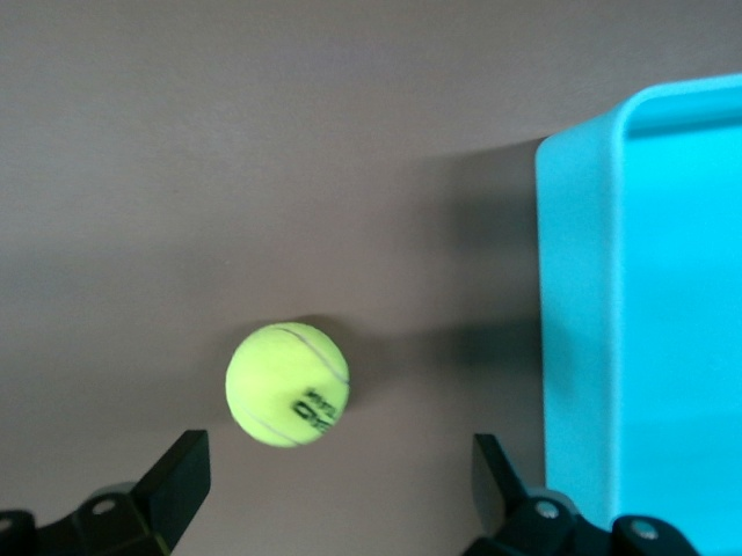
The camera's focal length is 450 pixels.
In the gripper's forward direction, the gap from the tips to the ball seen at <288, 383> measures 5.0 centimetres.
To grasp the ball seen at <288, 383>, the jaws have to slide left.
